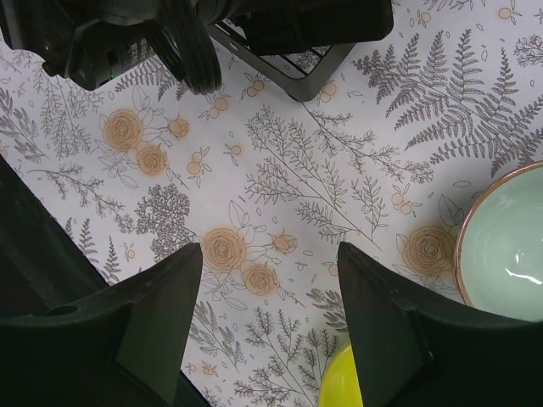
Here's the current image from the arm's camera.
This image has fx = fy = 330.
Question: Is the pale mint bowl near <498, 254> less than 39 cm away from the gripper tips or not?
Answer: yes

